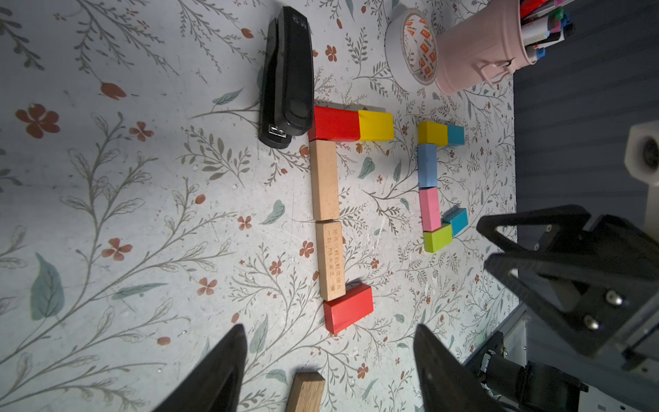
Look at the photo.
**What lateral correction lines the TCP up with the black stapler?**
0.032 m left

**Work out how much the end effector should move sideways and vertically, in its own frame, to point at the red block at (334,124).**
0.006 m right, 0.050 m up

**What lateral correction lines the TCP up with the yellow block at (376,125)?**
0.056 m right

